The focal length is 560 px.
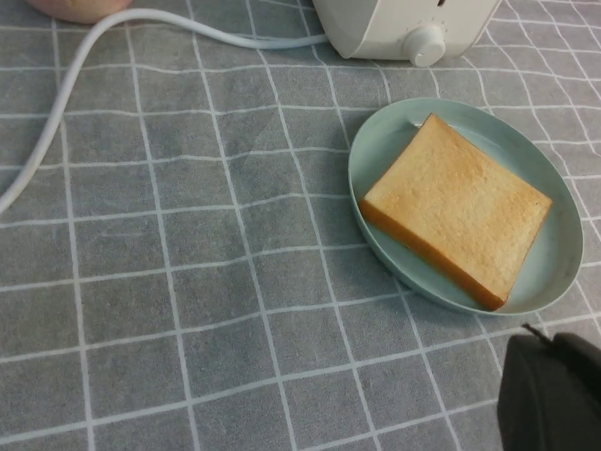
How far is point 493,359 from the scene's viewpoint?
1.176ft

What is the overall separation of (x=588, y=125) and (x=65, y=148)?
1.454 feet

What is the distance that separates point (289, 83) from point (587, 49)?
1.189 ft

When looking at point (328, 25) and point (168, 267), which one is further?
point (328, 25)

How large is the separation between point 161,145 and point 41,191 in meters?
0.08

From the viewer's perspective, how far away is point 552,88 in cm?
52.6

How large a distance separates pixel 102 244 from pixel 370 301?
0.517ft

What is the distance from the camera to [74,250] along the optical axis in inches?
12.08

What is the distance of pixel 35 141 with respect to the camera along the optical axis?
0.33 metres

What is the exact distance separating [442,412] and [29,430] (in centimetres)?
21.9

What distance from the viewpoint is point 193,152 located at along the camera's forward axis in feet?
1.20

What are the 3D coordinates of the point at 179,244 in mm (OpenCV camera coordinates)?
(-69, 11, 327)

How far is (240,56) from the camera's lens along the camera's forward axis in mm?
414

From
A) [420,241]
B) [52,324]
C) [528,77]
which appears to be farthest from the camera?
[528,77]

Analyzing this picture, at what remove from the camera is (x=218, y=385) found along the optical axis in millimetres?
295

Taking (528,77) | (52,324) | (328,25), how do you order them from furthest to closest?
(528,77) > (328,25) > (52,324)

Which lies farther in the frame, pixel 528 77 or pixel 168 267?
pixel 528 77

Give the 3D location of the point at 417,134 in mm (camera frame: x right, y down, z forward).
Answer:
(83, -64, 398)

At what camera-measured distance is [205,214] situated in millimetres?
342

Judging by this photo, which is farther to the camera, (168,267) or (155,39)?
(155,39)

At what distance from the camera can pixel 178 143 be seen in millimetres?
365

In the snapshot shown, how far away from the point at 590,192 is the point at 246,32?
308mm

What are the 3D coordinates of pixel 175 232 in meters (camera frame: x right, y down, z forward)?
(-0.072, 0.004, 0.331)
